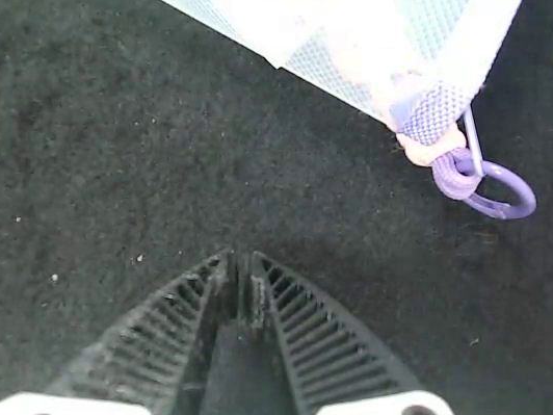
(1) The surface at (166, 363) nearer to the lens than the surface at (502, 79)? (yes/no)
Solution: Yes.
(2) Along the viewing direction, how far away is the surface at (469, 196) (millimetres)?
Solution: About 136 mm.
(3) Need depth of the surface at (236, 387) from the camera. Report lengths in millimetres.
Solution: About 129 mm.
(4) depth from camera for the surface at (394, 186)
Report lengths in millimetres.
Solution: About 143 mm.
